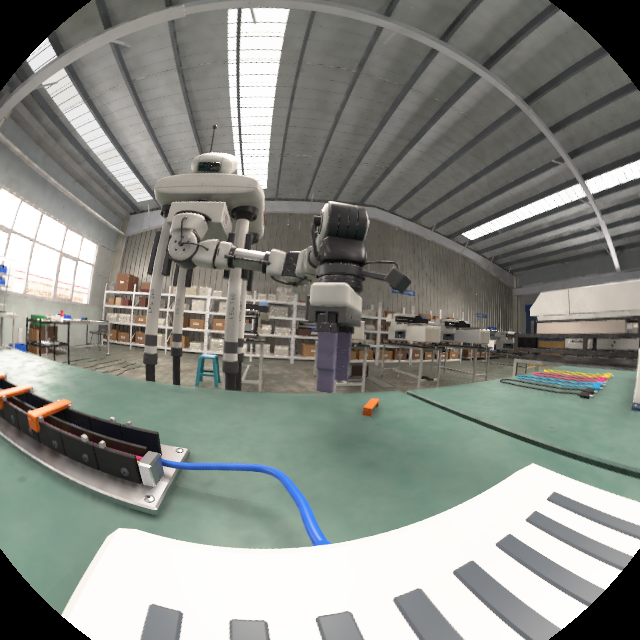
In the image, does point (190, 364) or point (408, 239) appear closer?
point (190, 364)

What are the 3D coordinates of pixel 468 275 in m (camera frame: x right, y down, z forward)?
(6.570, -1.969, 8.942)

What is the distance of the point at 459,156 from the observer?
4.209 m

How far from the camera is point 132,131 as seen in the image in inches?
108.04

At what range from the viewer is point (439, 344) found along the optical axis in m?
5.279

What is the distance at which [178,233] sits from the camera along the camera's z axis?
0.581 m

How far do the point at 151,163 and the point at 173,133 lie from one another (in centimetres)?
131.3

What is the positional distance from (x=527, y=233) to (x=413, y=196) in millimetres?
4959

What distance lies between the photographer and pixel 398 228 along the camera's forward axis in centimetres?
816.0

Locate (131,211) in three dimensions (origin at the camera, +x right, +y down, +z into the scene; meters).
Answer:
(-6.649, -3.827, 5.867)

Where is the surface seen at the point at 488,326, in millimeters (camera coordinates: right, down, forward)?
(7877, 304, 9140)

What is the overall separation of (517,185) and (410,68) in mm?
4439

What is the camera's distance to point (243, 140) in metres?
4.167

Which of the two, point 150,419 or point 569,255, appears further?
point 569,255

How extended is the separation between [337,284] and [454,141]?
21.423ft

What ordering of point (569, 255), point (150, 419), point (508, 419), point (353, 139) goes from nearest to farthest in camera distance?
point (150, 419) → point (508, 419) → point (353, 139) → point (569, 255)

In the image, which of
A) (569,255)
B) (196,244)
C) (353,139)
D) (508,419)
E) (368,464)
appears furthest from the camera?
(569,255)

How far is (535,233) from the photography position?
5.834 m

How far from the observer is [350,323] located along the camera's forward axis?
0.294 meters

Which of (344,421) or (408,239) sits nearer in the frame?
(344,421)

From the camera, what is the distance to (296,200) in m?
7.298

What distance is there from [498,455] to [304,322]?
707.8 cm

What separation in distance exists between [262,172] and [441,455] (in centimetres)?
709.2
